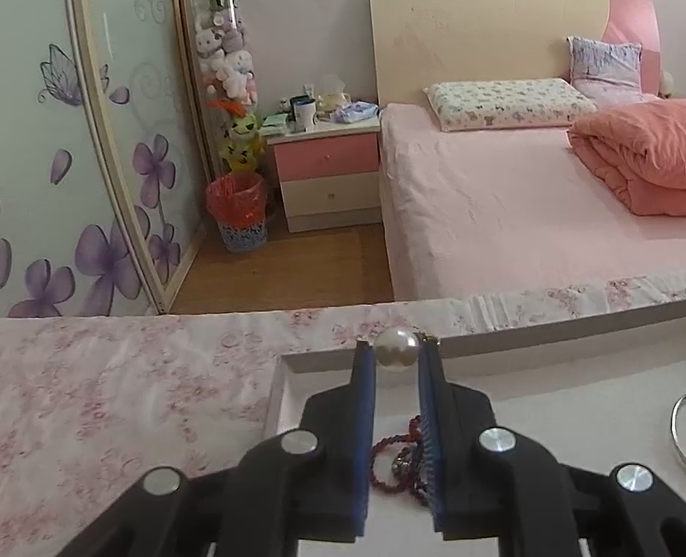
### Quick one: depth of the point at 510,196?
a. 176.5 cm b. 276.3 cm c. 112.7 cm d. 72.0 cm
c.

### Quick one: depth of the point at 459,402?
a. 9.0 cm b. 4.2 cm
a.

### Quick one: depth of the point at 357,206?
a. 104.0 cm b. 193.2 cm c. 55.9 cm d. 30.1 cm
b.

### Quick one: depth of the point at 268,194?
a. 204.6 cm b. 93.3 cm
a.

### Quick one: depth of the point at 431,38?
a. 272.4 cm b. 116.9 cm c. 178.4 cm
c.

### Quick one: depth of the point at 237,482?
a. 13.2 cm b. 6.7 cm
b.

